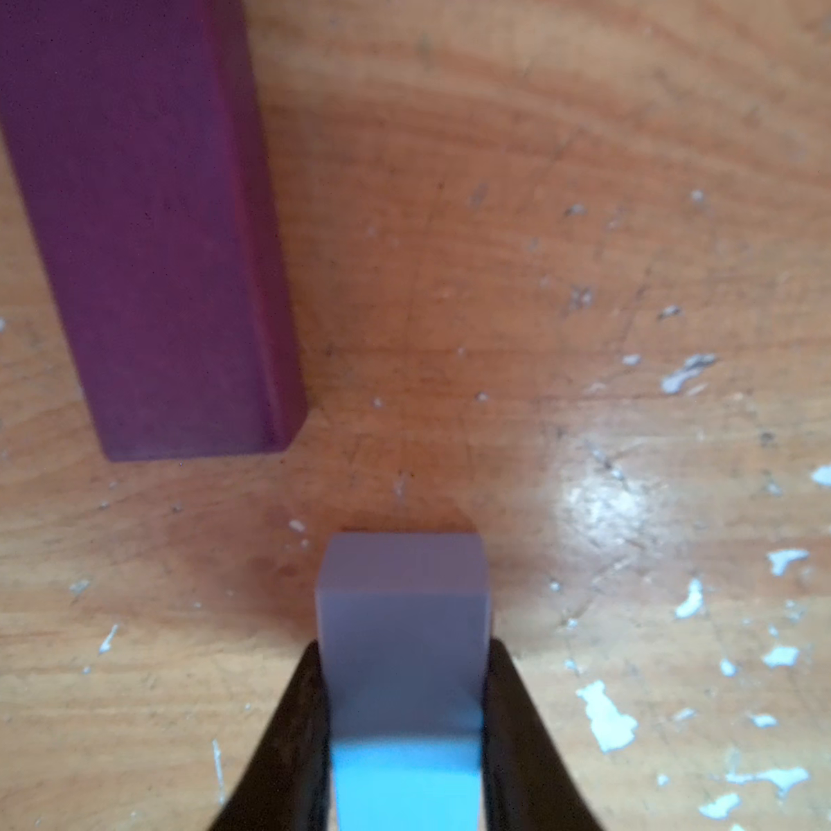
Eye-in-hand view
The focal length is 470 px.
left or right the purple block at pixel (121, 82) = left
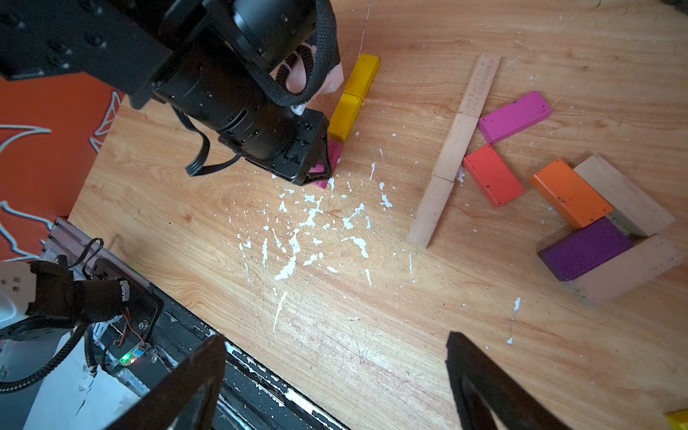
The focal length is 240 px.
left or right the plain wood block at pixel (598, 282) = right
